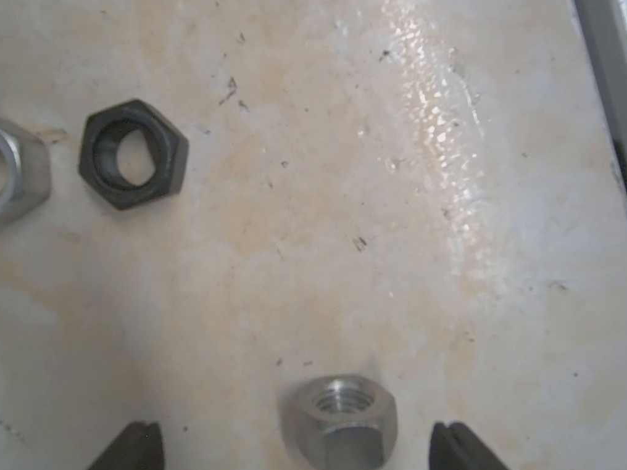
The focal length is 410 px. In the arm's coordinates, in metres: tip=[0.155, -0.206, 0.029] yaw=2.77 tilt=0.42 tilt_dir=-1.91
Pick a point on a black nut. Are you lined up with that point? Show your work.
Black nut: pixel (132, 154)
Where the gripper would land: (285, 389)
Gap right in the picture ≈ -0.042 m
Gap up in the picture ≈ 0.061 m
Picture right, in the arm's axes = (cos(yaw), sin(yaw)) = (cos(2.77), sin(2.77)) = (-0.932, 0.363)
Picture up, in the arm's axes = (-sin(yaw), cos(yaw)) = (-0.363, -0.932)
Move = gap right × picture right + gap up × picture up = -0.042 × (-0.932, 0.363) + 0.061 × (-0.363, -0.932) = (0.017, -0.072) m
Goal = tip + move = (0.155, -0.206) + (0.017, -0.072) = (0.172, -0.278) m
Distance to move = √(0.017² + (-0.072)²) = 0.074 m
Lined up (within 0.02 m)? 0.074 ≥ 0.02, so no
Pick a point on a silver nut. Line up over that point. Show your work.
Silver nut: pixel (340, 427)
Where the gripper would land: (285, 389)
Gap right in the picture ≈ 0.013 m
Gap up in the picture ≈ 0.002 m
Picture right, in the arm's axes = (cos(yaw), sin(yaw)) = (cos(2.77), sin(2.77)) = (-0.932, 0.363)
Picture up, in the arm's axes = (-sin(yaw), cos(yaw)) = (-0.363, -0.932)
Move = gap right × picture right + gap up × picture up = 0.013 × (-0.932, 0.363) + 0.002 × (-0.363, -0.932) = (-0.013, 0.003) m
Goal = tip + move = (0.155, -0.206) + (-0.013, 0.003) = (0.142, -0.203) m
Distance to move = √((-0.013)² + 0.003²) = 0.013 m
Lined up to begin with (within 0.02 m)? 0.013 < 0.02, so yes
